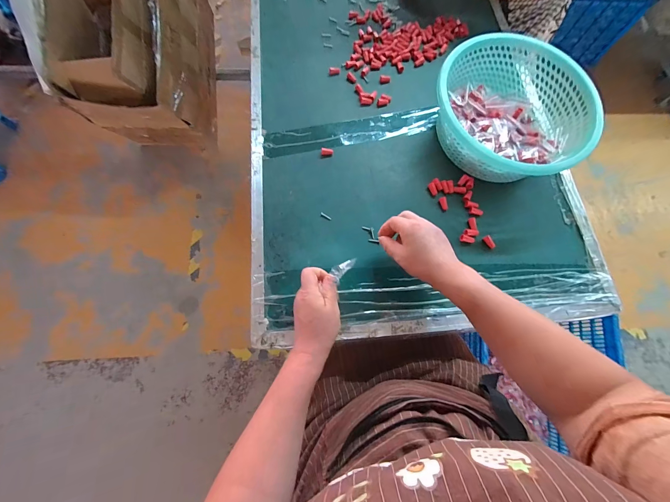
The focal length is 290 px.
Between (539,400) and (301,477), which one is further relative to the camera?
(301,477)

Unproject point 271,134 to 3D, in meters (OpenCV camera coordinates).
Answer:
(-0.126, -0.232, 0.575)

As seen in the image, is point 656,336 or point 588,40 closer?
point 656,336

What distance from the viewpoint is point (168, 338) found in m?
1.143

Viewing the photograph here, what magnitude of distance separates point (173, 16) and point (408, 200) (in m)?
1.116

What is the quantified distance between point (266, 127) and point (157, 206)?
3.181 ft

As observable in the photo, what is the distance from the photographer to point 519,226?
52.8 cm

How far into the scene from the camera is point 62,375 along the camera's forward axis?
3.546 feet

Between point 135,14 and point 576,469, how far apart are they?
1.495 meters

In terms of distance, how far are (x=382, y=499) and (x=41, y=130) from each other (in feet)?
6.587

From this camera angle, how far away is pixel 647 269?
1.310m

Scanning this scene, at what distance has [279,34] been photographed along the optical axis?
0.664 meters

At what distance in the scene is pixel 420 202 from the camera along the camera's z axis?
1.750 feet

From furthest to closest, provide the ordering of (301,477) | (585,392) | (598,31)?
(598,31) → (301,477) → (585,392)

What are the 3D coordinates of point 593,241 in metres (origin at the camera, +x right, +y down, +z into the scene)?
(0.455, -0.017, 0.511)

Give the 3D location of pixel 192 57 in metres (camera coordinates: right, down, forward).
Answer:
(-0.549, -0.742, 1.111)

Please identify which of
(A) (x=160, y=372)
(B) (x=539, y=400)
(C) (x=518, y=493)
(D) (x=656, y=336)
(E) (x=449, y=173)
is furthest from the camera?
(D) (x=656, y=336)

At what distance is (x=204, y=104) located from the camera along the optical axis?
1234 millimetres

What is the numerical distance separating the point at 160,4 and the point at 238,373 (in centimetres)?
131.7

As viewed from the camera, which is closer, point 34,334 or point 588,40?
point 34,334

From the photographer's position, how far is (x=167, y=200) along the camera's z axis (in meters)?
1.296

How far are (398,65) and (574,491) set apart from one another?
724 mm

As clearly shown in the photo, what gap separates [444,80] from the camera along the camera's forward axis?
0.483 metres
